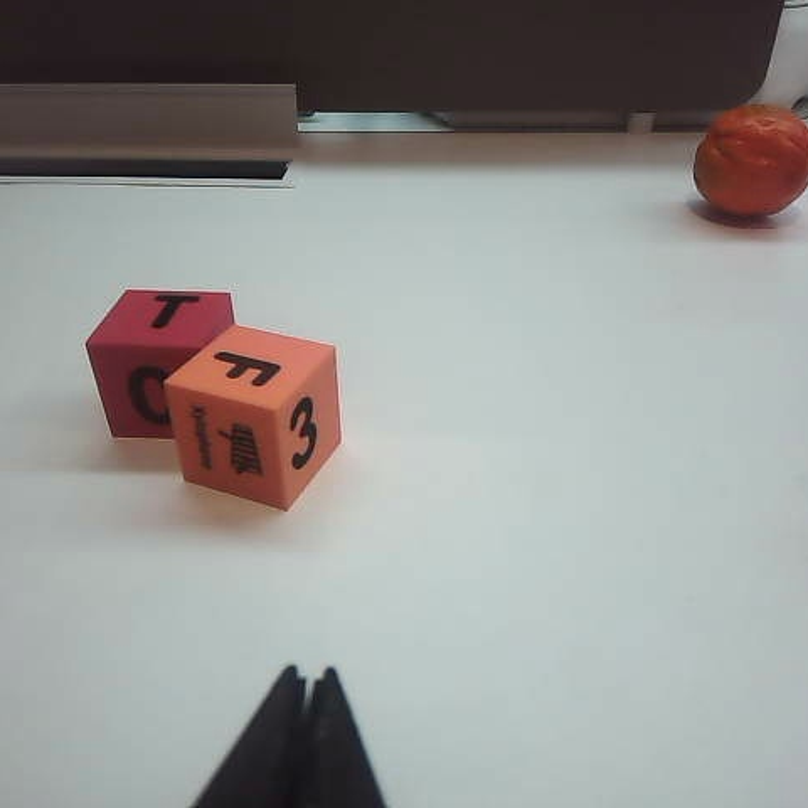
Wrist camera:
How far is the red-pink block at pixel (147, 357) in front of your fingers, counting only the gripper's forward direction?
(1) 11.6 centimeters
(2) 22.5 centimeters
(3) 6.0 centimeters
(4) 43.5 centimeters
2
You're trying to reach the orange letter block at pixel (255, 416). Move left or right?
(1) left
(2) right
1
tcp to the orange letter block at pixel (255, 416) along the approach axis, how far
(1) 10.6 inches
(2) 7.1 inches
2
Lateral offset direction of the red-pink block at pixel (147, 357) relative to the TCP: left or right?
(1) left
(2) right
1
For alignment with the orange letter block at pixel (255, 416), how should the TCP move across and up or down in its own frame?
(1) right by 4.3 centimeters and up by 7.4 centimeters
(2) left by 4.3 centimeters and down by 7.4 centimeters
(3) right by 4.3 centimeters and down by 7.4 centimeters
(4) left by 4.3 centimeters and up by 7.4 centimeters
2
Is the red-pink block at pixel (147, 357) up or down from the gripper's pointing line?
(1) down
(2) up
1
